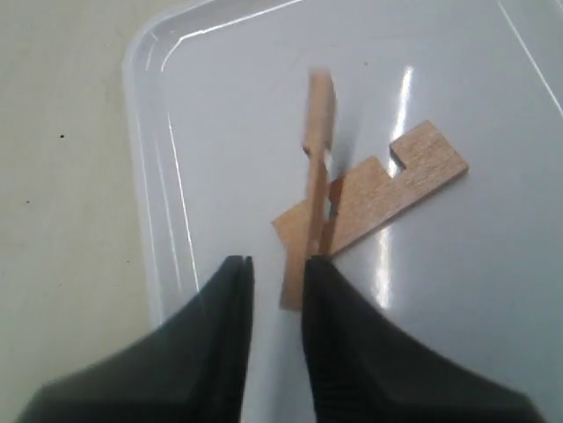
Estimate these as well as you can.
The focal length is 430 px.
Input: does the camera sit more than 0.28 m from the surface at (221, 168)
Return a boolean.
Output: false
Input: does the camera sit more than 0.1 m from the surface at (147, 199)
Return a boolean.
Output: true
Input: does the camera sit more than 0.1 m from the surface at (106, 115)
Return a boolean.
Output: true
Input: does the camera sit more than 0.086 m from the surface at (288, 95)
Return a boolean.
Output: true
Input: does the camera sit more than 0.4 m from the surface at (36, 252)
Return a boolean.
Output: false
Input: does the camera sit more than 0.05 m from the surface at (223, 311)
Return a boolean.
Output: true
